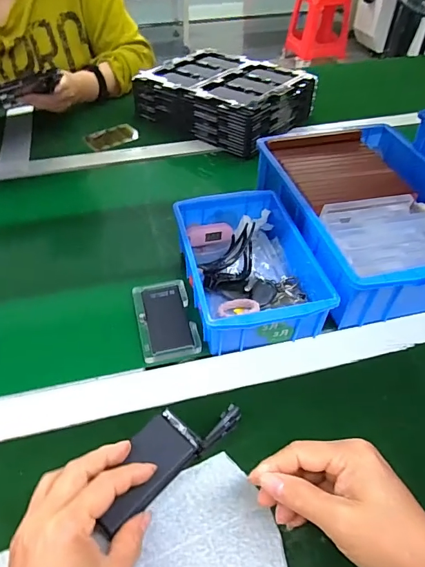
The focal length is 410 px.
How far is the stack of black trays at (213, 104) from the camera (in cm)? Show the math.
Opposite edges: (132, 80), (306, 121)
Physical size ≈ 34.3 cm
Size in the image = √((306 − 132)² + (121 − 80)²) = 179 px
Distance from the camera = focal length × physical size ÷ size in the image = 410 × 34.3 ÷ 179 = 78.6 cm
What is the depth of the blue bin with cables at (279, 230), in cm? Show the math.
Opposite edges: (241, 191), (273, 344)
Physical size ≈ 18.1 cm
Size in the image = √((273 − 241)² + (344 − 191)²) = 156 px
Distance from the camera = focal length × physical size ÷ size in the image = 410 × 18.1 ÷ 156 = 47.6 cm
